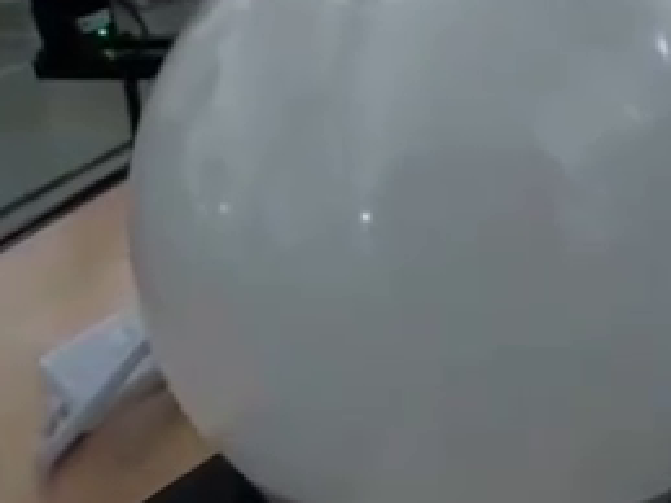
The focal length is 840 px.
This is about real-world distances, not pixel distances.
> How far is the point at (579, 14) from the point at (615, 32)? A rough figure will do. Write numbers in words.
three millimetres
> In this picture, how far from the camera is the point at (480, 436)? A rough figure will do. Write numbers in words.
sixty millimetres
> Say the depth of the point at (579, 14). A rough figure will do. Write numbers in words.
sixty-two millimetres
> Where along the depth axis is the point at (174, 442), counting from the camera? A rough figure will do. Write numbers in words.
two hundred sixty-seven millimetres
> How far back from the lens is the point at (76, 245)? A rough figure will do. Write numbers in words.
four hundred twenty-one millimetres
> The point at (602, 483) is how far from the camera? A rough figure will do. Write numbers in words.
sixty-two millimetres
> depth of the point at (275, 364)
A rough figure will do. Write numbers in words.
sixty-three millimetres
